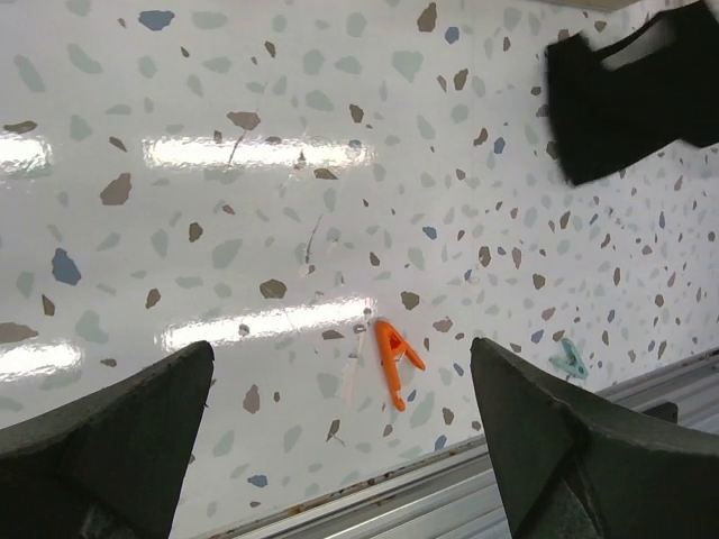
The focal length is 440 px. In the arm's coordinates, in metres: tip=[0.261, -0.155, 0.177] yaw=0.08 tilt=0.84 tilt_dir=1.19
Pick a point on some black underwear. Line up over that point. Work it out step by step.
Black underwear: at (629, 96)
Where the gripper would land: (240, 283)
Offset right in the image ≈ 0.332 m
Offset up in the image ≈ 0.158 m
Image right, in the arm's axes = (cos(yaw), sin(yaw)) = (cos(0.08), sin(0.08)) = (0.997, 0.080)
Image up, in the arm's axes = (-sin(yaw), cos(yaw)) = (-0.080, 0.997)
Move = offset right × image right + offset up × image up = 0.332 × (0.997, 0.080) + 0.158 × (-0.080, 0.997) = (0.318, 0.184) m
Goal = tip + move = (0.261, -0.155) + (0.318, 0.184) = (0.579, 0.029) m
Length of the move = √(0.318² + 0.184²) = 0.367 m
Lined up to begin with (within 0.02 m)? 0.367 ≥ 0.02, so no
